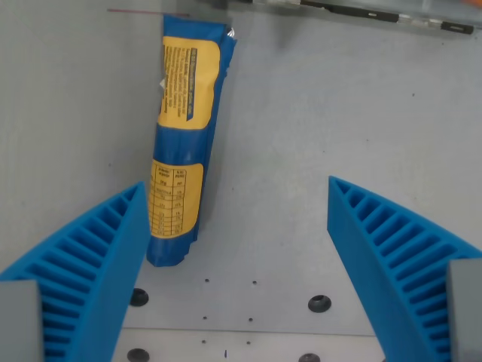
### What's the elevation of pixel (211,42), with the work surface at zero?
0.03 m

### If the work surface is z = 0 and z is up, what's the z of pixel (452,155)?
0.00 m

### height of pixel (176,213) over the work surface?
0.03 m

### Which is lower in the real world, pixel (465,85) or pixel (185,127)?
pixel (465,85)

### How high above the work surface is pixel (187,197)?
0.03 m

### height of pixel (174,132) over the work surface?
0.03 m

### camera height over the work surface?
0.27 m

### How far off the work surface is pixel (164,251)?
0.04 m

